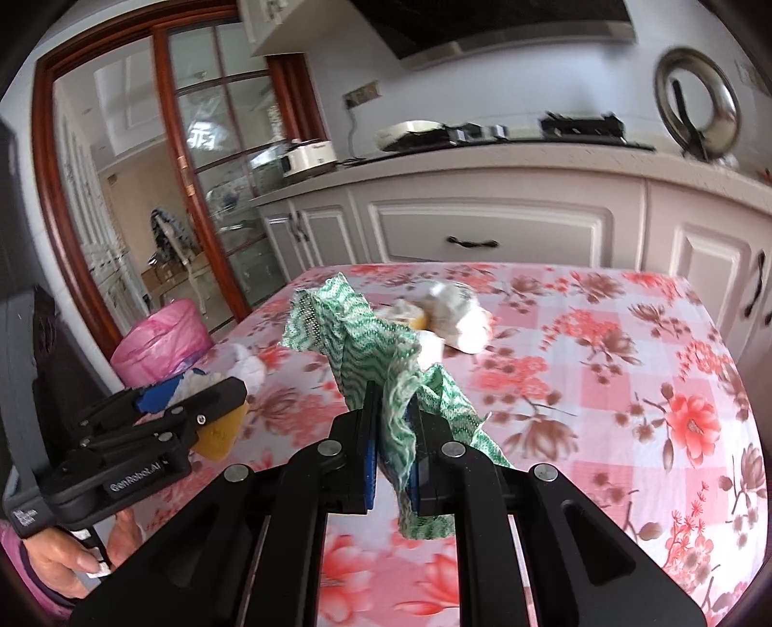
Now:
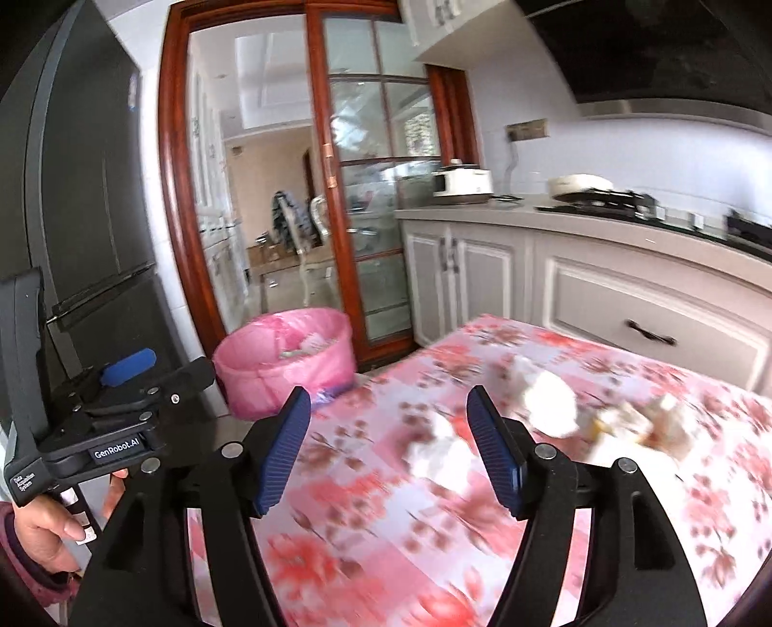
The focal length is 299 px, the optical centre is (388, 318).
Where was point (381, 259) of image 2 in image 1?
[251, 248]
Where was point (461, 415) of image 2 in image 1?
[273, 346]
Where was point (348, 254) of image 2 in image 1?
[217, 251]
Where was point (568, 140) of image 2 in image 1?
[399, 94]
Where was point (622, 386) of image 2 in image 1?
[415, 289]
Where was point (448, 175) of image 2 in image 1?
[290, 155]
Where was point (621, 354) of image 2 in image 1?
[426, 266]
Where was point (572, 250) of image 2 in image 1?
[385, 191]
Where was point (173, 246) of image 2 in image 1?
[70, 292]
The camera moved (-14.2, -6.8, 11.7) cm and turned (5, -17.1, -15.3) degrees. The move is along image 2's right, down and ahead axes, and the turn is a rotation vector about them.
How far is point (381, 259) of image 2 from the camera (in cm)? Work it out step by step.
Same point in image 1: (251, 248)
Lens distortion: too large to triangulate
Estimated depth ≈ 154.3 cm
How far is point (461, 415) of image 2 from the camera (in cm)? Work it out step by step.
Same point in image 1: (273, 346)
Lens distortion: too large to triangulate
Estimated depth ≈ 34.1 cm
